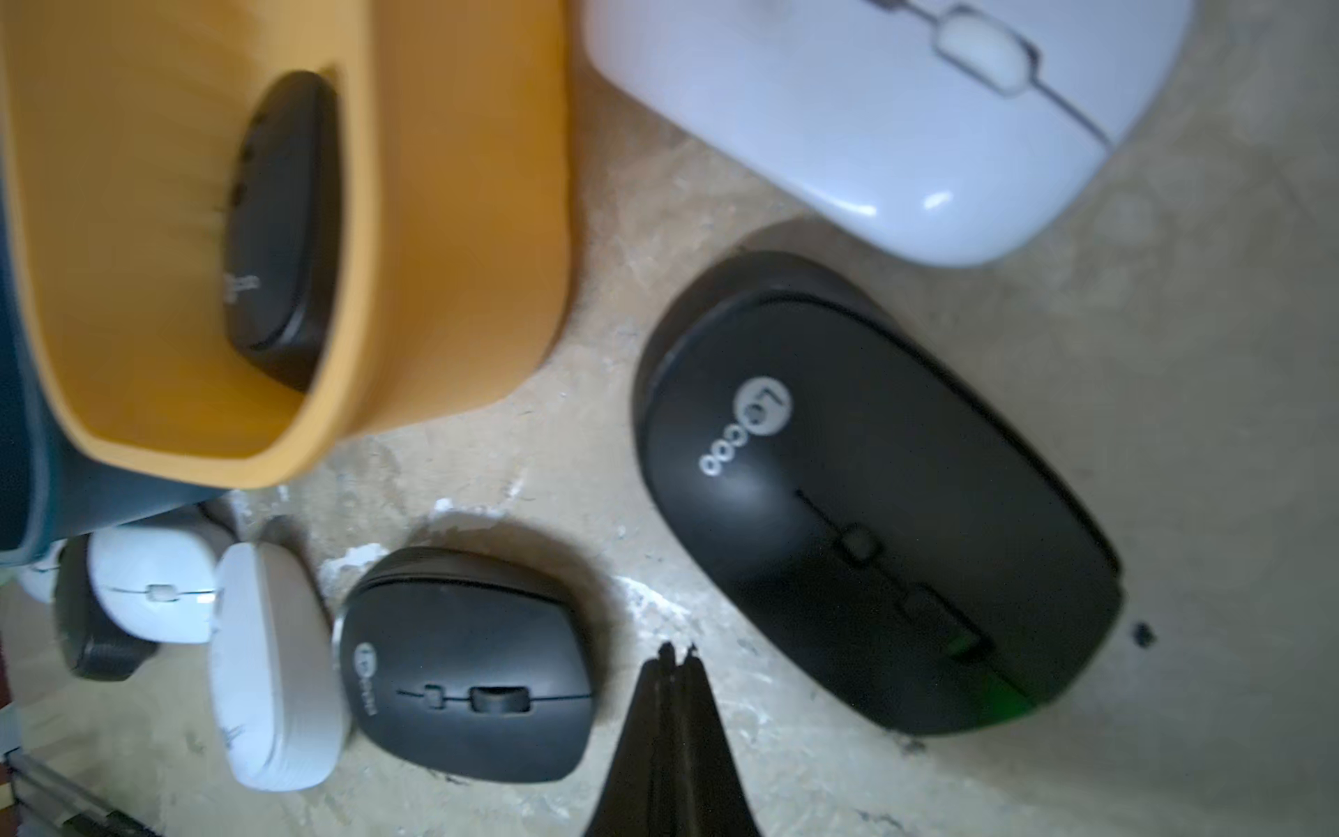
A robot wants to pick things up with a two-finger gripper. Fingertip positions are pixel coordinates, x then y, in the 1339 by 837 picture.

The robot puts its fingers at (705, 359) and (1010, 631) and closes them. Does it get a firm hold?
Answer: No

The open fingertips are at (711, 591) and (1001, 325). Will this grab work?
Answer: Yes

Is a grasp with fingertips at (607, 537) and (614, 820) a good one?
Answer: No

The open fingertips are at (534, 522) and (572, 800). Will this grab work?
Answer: Yes

